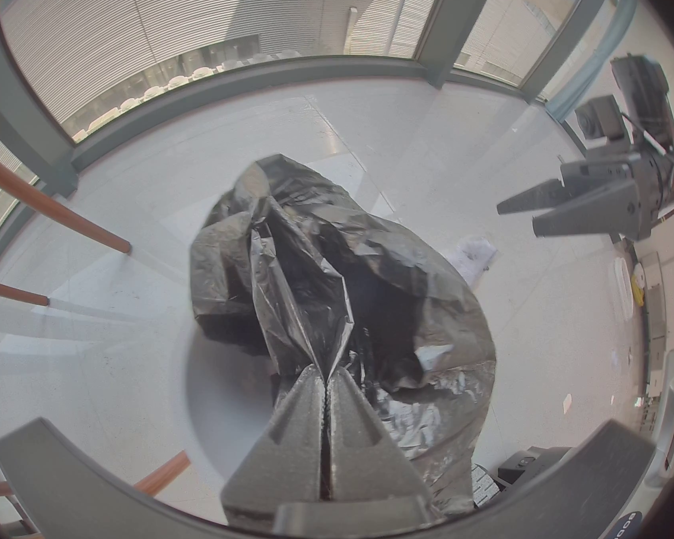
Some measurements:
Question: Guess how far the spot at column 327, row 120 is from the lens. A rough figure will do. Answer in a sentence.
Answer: The distance from the camera to the spot at column 327, row 120 is 19 inches.

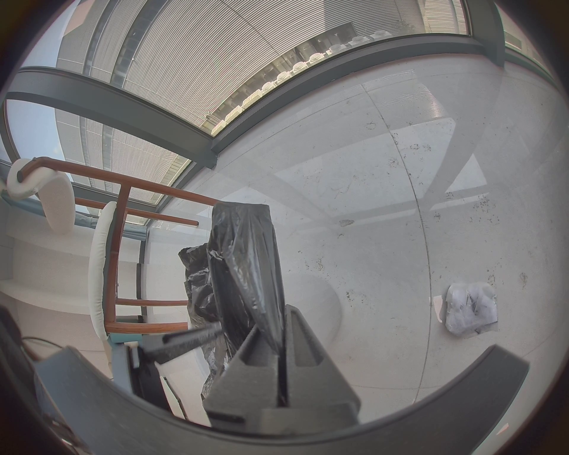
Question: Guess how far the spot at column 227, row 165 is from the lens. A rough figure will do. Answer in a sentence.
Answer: The distance from the camera to the spot at column 227, row 165 is 27 inches.

